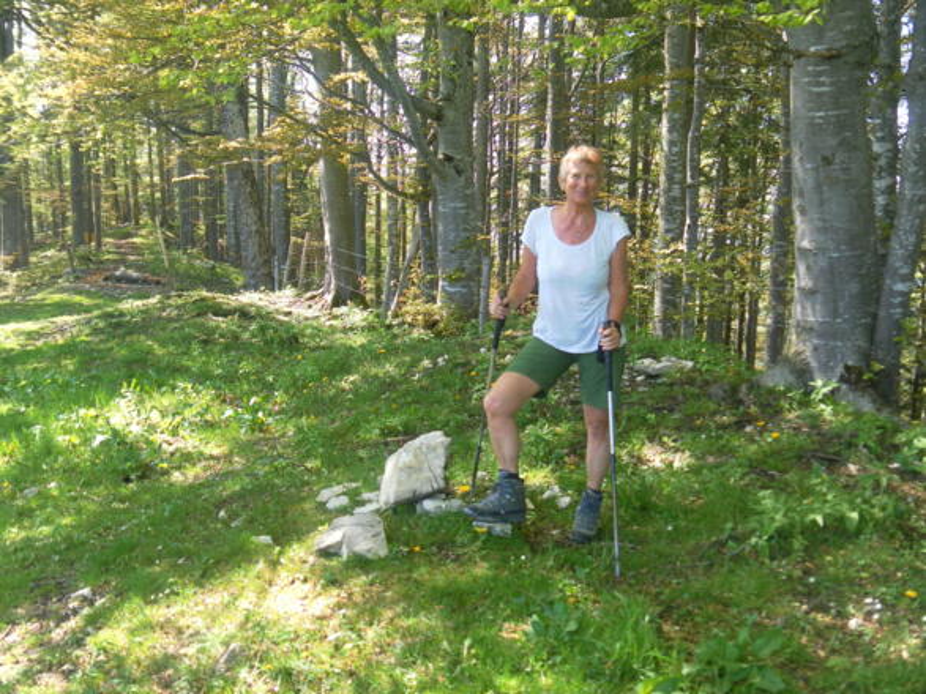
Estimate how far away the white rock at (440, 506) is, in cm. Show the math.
Endpoints: (416, 506), (463, 506)
Actual size ≈ 21.2 cm
Apparent size = 463 - 416 = 47 px
Focal length ≈ 940 px
Depth = focal length · actual size / apparent size = 940 · 21.2 / 47 = 424.0 cm
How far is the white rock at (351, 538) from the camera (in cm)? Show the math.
Endpoints: (314, 543), (387, 542)
Actual size ≈ 30.1 cm
Apparent size = √((387 - 314)² + (543 - 542)²) = 73 px
Depth = focal length · actual size / apparent size = 940 · 30.1 / 73 = 387.6 cm
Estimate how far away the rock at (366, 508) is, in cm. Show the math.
Endpoints: (352, 510), (381, 508)
Actual size ≈ 13.4 cm
Apparent size = √((381 - 352)² + (510 - 508)²) = 29 px
Depth = focal length · actual size / apparent size = 940 · 13.4 / 29 = 434.3 cm
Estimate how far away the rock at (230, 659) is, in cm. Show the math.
Endpoints: (239, 643), (219, 672)
Actual size ≈ 10.9 cm
Apparent size = √((239 - 219)² + (672 - 643)²) = 35 px
Depth = focal length · actual size / apparent size = 940 · 10.9 / 35 = 292.7 cm
